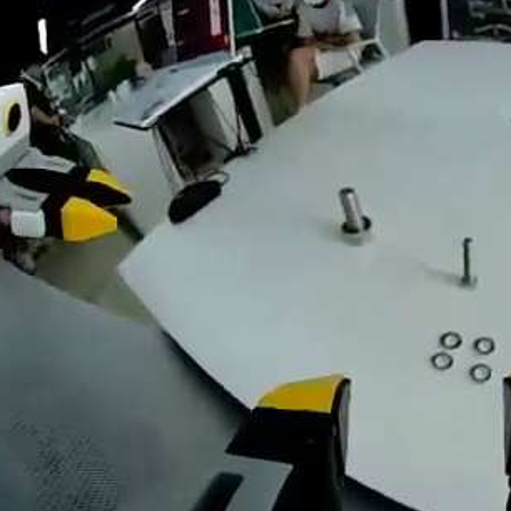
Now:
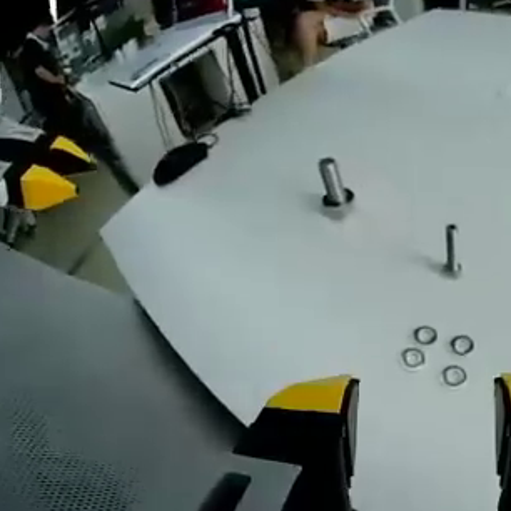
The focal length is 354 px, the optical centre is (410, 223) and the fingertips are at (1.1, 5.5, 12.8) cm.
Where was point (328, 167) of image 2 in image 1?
[348, 197]
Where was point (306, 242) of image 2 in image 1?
[330, 267]
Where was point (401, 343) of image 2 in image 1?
[430, 349]
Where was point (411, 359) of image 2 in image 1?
[440, 362]
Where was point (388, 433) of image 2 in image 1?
[419, 429]
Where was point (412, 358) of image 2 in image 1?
[440, 361]
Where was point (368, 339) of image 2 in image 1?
[397, 348]
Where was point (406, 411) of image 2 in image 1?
[439, 408]
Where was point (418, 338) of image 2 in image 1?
[444, 343]
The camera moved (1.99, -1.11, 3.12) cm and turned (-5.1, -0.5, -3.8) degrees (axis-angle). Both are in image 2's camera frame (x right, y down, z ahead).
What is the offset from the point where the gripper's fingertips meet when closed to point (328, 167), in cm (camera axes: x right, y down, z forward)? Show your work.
In image 1: (348, 197)
Lens distortion: too large to triangulate
Estimated depth ≈ 33.4 cm
Right of the camera ≈ -8.0 cm
Down from the camera ≈ -5.4 cm
From the fingertips = (right, down, depth) - fingertips = (-8.0, -5.4, 33.4) - (1.1, 5.5, 12.8) = (-9.1, -10.9, 20.6) cm
Between the fingers? no
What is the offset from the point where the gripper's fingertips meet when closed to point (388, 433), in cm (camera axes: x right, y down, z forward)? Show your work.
In image 1: (419, 429)
Lens distortion: noticeable, but triangulation still works here
Corrected for the turn = (419, 429) rotated by (5.1, 0.5, 3.8) degrees = (410, 389)
Disparity in y = 389 - 433 = -44 px
Pixels from centre = 389 - 223 = 166 px
Depth = (focal length · move down - pixels from centre · move ahead) / disparity = (354 · (-1.11) - 166 · 3.12) / (-44) = (-392.94 - 517.92) / (-44) = -910.86 / (-44) = 20.7 cm
Right of the camera ≈ -1.5 cm
Down from the camera ≈ 14.1 cm
From the fingertips = (right, down, depth) - fingertips = (-1.5, 14.1, 20.7) - (1.1, 5.5, 12.8) = (-2.6, 8.6, 7.9) cm
Between the fingers? no
